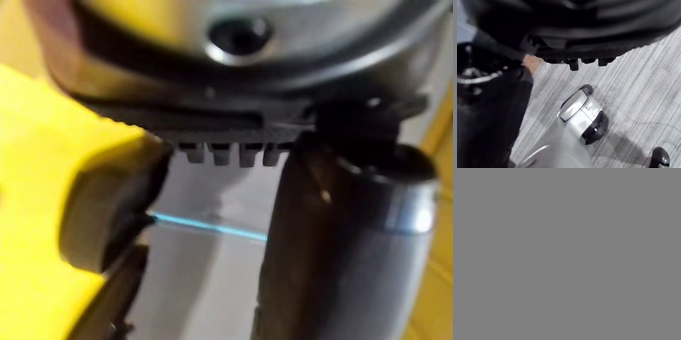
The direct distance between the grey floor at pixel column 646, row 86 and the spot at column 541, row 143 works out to 59 centimetres.
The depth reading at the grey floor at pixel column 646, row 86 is 59 centimetres.
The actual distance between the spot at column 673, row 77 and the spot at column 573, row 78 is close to 46 centimetres.
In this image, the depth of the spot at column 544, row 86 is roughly 68 centimetres.
